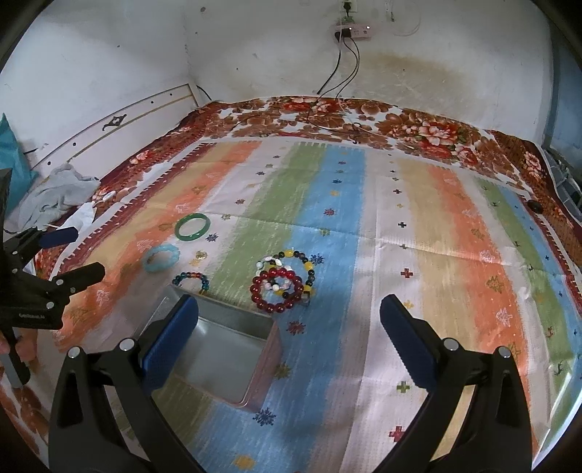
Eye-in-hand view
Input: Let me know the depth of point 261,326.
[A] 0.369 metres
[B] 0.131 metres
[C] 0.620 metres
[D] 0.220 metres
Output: [D] 0.220 metres
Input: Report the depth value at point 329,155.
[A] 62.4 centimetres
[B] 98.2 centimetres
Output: [A] 62.4 centimetres
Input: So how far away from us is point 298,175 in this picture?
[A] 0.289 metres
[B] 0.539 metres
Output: [B] 0.539 metres
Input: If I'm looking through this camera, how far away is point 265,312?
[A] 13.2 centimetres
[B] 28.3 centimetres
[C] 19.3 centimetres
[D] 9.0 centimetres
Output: [B] 28.3 centimetres
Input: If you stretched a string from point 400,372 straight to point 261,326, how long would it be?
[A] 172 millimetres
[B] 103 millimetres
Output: [A] 172 millimetres
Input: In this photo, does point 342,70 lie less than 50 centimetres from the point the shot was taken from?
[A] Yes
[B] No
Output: [B] No
